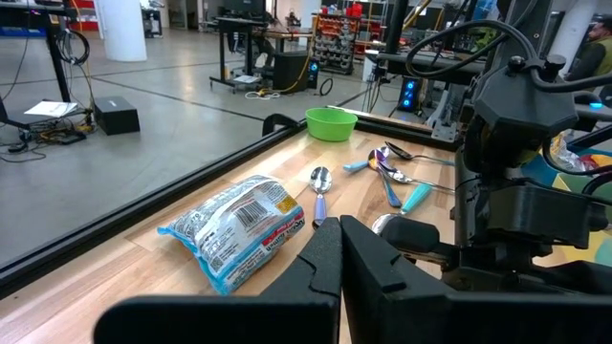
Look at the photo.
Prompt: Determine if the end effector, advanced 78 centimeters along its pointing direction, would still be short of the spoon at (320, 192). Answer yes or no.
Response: No.

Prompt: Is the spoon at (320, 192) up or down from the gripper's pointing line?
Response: Down.

